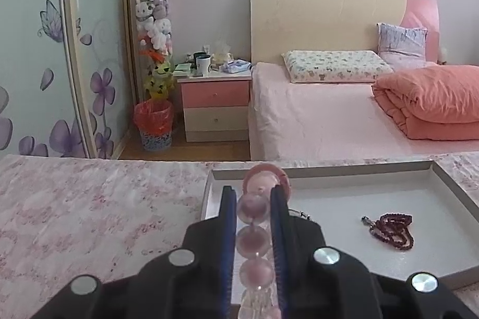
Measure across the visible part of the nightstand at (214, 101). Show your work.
True span: about 45.9 cm
Edges: (214, 71), (216, 140)
Span in pixels = sqrt((216 - 214)^2 + (140 - 71)^2) = 69 px
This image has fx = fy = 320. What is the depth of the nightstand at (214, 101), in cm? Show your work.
Distance from the camera = focal length * true span / span in pixels = 320 * 45.9 / 69 = 212.9 cm
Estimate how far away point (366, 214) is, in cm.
36.1
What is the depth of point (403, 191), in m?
0.40
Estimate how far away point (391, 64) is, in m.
1.96
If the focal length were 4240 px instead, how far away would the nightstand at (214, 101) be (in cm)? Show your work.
Distance from the camera = focal length * true span / span in pixels = 4240 * 45.9 / 69 = 2820.5 cm
